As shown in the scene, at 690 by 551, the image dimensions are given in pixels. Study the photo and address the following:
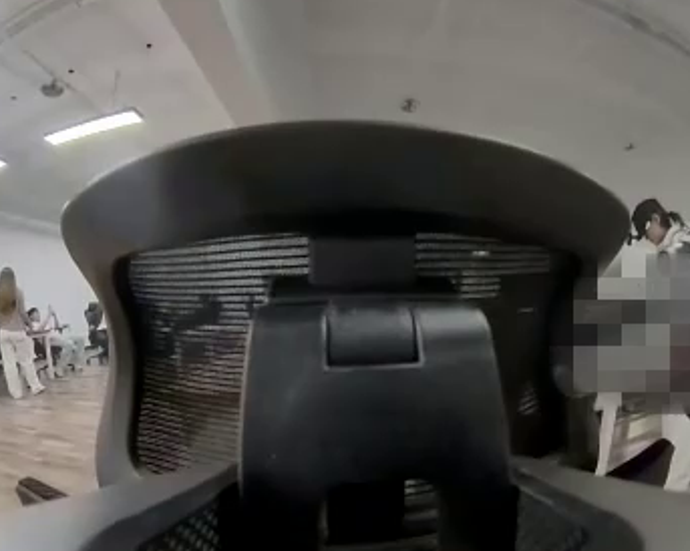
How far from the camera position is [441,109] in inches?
145.38

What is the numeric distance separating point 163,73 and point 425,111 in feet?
10.40

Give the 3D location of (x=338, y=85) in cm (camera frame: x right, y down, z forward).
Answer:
(-7.7, -224.2, 334.3)

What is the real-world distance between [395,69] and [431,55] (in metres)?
0.42

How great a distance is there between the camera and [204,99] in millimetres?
3480

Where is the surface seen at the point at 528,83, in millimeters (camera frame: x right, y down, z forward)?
(2103, -2324, 3005)

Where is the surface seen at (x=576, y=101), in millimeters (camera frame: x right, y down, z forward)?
(2872, -2305, 3078)

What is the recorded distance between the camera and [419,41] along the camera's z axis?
2.63 meters

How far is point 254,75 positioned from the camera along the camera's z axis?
56.70 inches

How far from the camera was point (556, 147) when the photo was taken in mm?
4114

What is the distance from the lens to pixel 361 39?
2.64 m

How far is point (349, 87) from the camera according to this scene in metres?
3.37

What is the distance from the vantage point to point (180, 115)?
12.219 ft

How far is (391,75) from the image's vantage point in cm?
315.7
